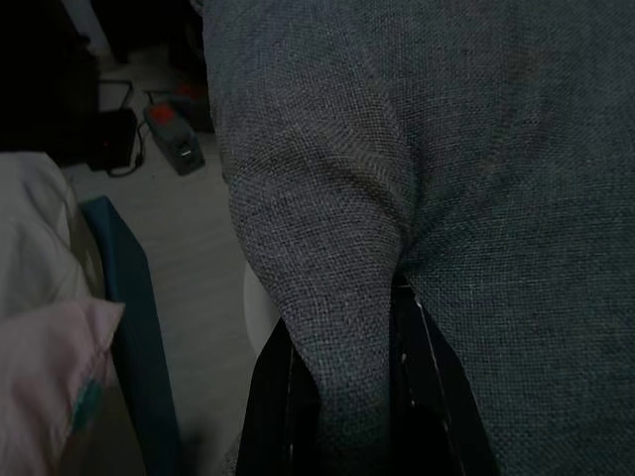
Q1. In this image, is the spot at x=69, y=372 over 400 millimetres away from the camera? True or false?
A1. False

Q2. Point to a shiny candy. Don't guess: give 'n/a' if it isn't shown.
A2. n/a

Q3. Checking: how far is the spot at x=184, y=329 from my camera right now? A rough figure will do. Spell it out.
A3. Eight hundred twenty-one millimetres

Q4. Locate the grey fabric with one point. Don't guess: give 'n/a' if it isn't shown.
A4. x=347, y=328

